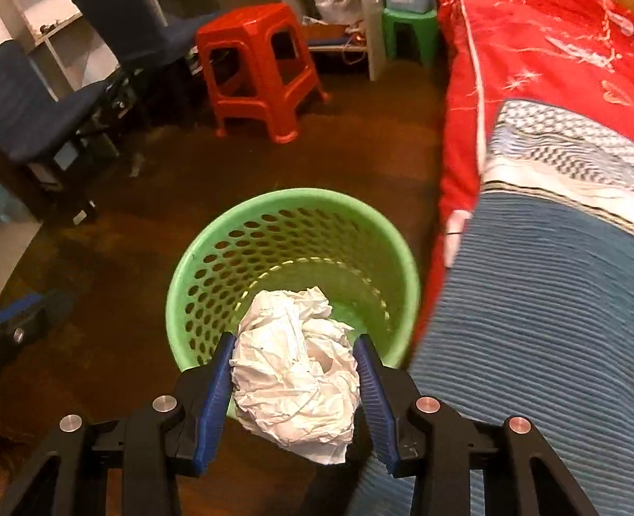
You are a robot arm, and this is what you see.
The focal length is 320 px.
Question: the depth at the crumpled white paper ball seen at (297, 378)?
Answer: 9.5 cm.

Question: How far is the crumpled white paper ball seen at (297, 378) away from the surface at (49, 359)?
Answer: The distance is about 116.1 cm.

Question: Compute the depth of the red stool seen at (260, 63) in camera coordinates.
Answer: 89.4 cm.

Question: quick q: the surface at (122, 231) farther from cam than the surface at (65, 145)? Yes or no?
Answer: No

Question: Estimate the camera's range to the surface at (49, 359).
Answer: That's 77.5 cm.

